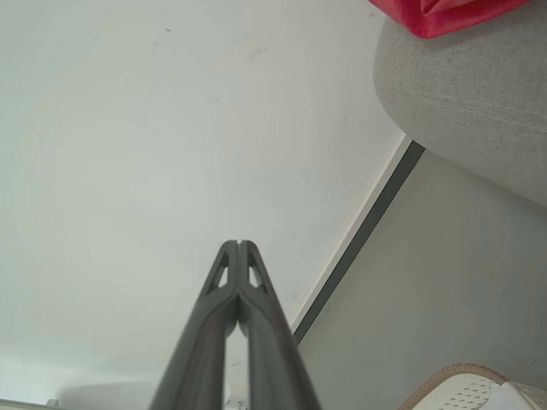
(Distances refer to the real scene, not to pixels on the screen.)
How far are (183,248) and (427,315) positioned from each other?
1.810 ft

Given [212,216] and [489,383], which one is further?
[212,216]

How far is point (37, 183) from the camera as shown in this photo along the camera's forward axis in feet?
1.863

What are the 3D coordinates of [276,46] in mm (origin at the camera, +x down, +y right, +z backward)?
(-287, 3, -555)

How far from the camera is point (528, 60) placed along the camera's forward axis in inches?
7.43

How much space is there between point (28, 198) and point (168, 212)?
0.300 metres

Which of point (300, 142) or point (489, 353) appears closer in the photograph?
point (489, 353)

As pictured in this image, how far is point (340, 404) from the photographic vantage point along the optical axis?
27.89 inches

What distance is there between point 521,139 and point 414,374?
1.714 feet

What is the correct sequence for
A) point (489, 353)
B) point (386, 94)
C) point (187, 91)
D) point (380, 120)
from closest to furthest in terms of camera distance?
point (386, 94), point (489, 353), point (187, 91), point (380, 120)

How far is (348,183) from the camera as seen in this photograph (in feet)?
2.345

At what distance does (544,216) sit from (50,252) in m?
0.964

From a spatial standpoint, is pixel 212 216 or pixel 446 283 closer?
pixel 446 283

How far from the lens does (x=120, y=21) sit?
487mm

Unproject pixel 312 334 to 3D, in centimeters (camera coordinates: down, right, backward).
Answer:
(40.9, 12.2, -91.0)

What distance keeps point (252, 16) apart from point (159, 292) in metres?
0.669

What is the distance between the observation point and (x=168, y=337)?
0.839m

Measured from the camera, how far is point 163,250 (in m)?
0.699

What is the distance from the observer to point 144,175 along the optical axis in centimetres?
61.0

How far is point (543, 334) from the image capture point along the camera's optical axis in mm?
408

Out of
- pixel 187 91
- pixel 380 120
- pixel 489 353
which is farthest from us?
pixel 380 120

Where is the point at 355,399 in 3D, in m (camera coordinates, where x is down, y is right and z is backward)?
(0.461, 0.195, -0.673)

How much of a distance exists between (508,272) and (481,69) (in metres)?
0.392
